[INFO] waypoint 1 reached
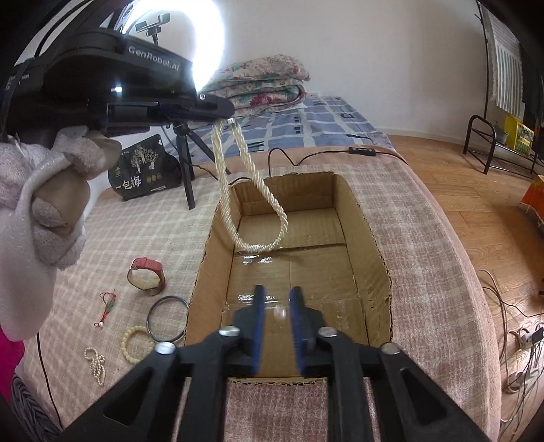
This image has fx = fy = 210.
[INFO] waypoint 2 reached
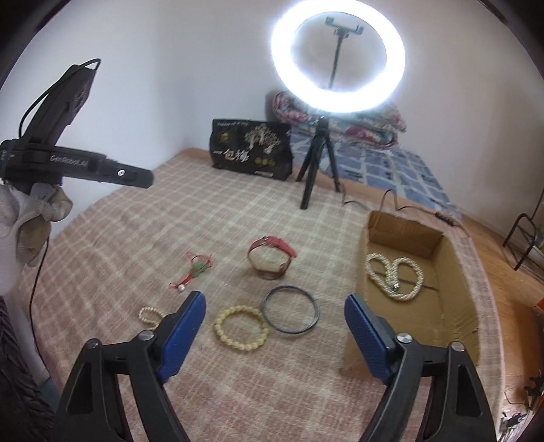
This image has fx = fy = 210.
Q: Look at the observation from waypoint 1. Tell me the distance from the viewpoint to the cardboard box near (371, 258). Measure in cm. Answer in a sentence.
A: The depth at the cardboard box near (371, 258) is 19.6 cm.
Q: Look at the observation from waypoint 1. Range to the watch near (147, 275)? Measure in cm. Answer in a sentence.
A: The watch near (147, 275) lies at roughly 29.6 cm from the camera.
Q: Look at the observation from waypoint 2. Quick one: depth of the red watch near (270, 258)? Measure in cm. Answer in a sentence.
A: The red watch near (270, 258) is at a depth of 31.8 cm.
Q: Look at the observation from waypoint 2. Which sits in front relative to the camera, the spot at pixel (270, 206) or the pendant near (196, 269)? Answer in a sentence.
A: Between the spot at pixel (270, 206) and the pendant near (196, 269), the one closer to the camera is the pendant near (196, 269).
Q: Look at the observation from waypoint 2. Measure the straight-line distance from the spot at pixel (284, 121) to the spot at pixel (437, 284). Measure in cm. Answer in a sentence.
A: The vector from the spot at pixel (284, 121) to the spot at pixel (437, 284) has a length of 111.8 cm.
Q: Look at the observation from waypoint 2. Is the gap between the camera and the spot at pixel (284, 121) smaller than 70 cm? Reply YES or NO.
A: NO
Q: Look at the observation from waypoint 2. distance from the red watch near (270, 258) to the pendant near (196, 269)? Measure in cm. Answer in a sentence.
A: Between the red watch near (270, 258) and the pendant near (196, 269), the distance is 11.3 cm.
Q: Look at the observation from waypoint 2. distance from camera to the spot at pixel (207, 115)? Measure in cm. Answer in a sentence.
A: The spot at pixel (207, 115) sits 70.2 cm from the camera.
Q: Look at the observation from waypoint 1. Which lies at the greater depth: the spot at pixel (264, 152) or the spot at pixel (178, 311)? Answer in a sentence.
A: Of the spot at pixel (264, 152) and the spot at pixel (178, 311), the one with the larger depth is the spot at pixel (264, 152).
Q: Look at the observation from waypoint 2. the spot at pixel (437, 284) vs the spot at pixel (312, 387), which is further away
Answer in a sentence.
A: Ranking the spot at pixel (437, 284) and the spot at pixel (312, 387) by depth, the farther comes out as the spot at pixel (437, 284).
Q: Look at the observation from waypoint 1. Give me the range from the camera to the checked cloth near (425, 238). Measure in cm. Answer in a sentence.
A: Measured from the camera, the checked cloth near (425, 238) is 24.7 cm away.
